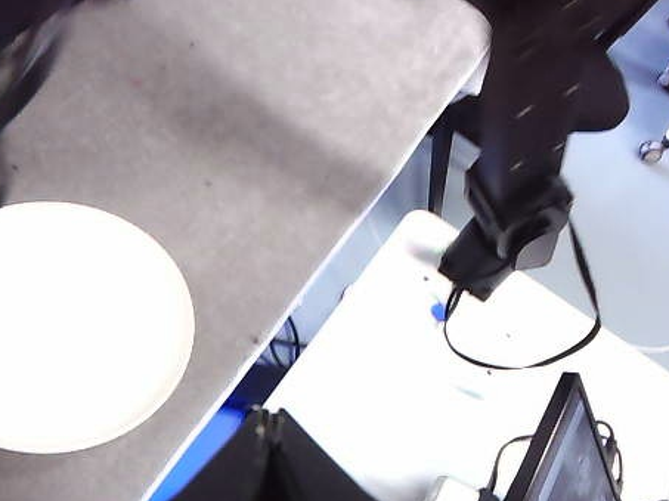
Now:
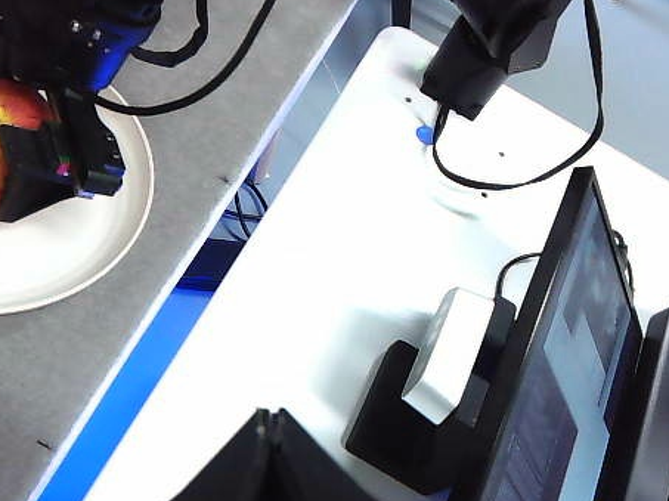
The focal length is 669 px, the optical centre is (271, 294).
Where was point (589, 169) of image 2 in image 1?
[576, 374]
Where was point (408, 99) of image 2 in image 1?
[426, 278]
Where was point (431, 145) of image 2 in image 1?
[443, 322]
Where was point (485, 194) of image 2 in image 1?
[490, 372]
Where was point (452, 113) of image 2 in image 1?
[465, 293]
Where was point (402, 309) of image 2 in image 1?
[404, 477]
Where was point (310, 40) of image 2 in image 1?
[343, 220]
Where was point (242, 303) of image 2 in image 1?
hidden
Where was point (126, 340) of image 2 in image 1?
[150, 484]
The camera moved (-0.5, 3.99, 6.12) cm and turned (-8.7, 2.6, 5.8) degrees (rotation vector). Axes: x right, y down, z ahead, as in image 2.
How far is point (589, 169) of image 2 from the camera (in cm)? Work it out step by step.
Same point in image 1: (576, 374)
Lens distortion: small
Corrected for the turn = (576, 374) rotated by (8.7, -2.6, -5.8) degrees = (540, 243)
Shift in y = 243 - 169 = 74 px
Pixels from centre = 243 - 294 = -51 px
Depth = (focal length · move down - pixels from centre · move ahead) / shift = (669 · 3.99 - (-51) · 6.12) / 74 = (2669.31 - (-312.12)) / 74 = 2981.43 / 74 = 40.3 cm
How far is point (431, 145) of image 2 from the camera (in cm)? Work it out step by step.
Same point in image 1: (443, 322)
Lens distortion: small
Corrected for the turn = (443, 322) rotated by (8.7, -2.6, -5.8) degrees = (409, 204)
Shift in y = 204 - 145 = 59 px
Pixels from centre = 204 - 294 = -90 px
Depth = (focal length · move down - pixels from centre · move ahead) / shift = (669 · 3.99 - (-90) · 6.12) / 59 = (2669.31 - (-550.8)) / 59 = 3220.11 / 59 = 54.6 cm
